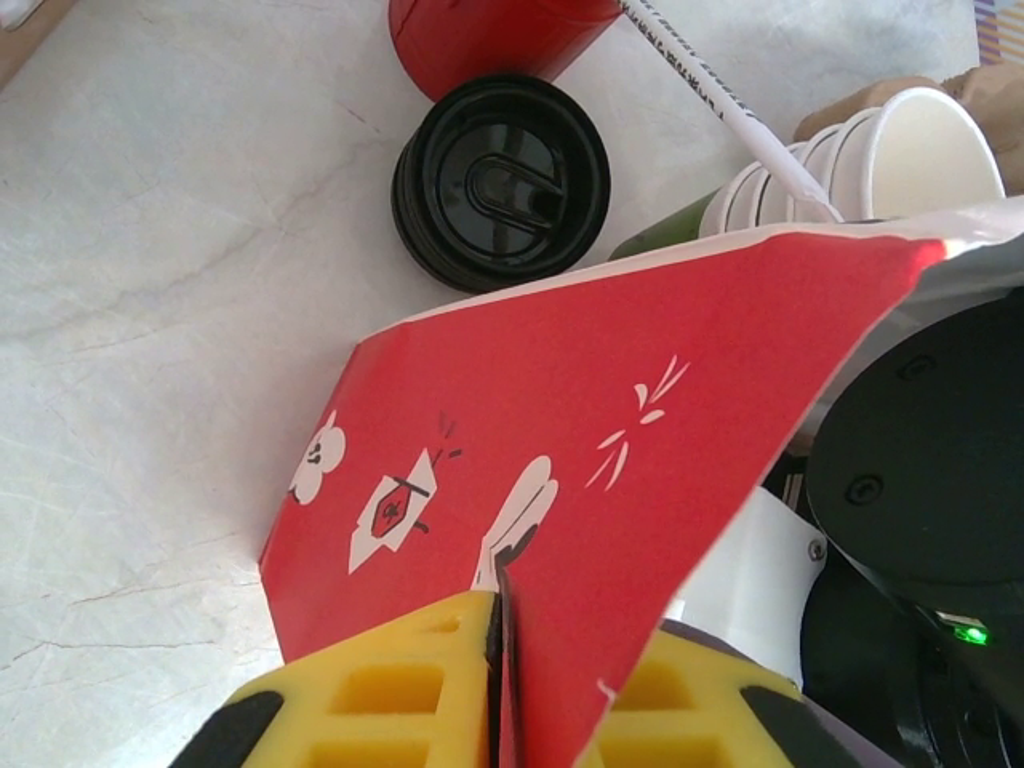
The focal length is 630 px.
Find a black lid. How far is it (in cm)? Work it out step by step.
Location: (503, 180)
Endpoints: (394, 208), (605, 155)
Apparent size = √((605 - 394)² + (208 - 155)²) = 218 px
Physical size ≈ 9.7 cm
Depth = focal length × physical size / apparent size = 630 × 9.7 / 218 = 28.0 cm
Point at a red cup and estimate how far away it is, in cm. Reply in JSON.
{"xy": [450, 40], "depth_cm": 27.6}
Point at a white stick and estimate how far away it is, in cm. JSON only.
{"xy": [733, 112], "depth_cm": 17.1}
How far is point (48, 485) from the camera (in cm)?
23.8
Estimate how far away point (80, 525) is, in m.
0.242
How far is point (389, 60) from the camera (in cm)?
31.0
